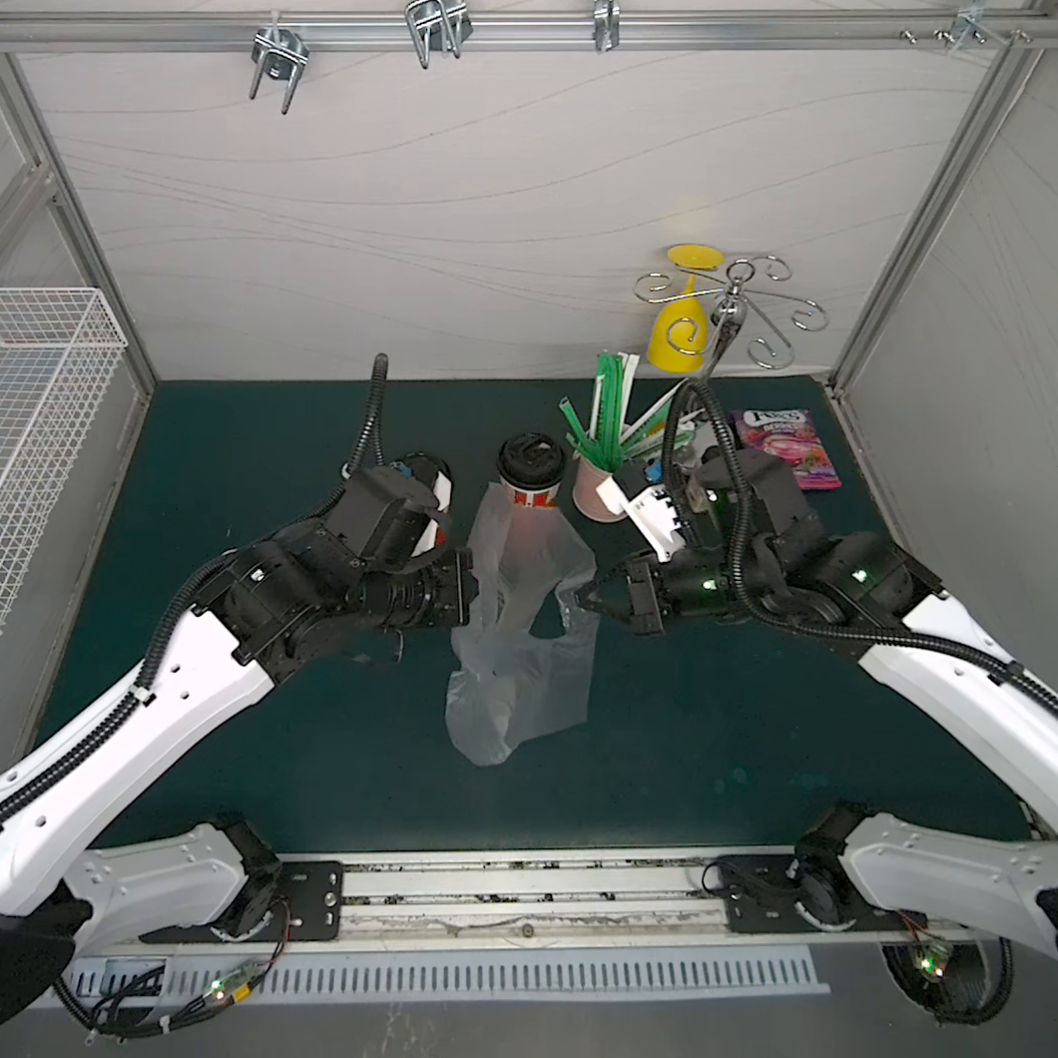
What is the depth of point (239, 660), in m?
0.45
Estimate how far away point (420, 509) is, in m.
0.53
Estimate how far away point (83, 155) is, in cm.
95.9
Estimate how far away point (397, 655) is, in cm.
60.8
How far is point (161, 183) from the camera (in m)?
0.99
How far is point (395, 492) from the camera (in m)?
0.52
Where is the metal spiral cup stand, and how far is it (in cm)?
(736, 301), 92.5 cm
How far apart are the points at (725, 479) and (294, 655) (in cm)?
33.4
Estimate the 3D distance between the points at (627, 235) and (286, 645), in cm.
82.4
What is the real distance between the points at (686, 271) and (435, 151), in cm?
37.3
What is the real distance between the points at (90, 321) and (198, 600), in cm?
42.2
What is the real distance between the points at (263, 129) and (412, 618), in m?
0.68
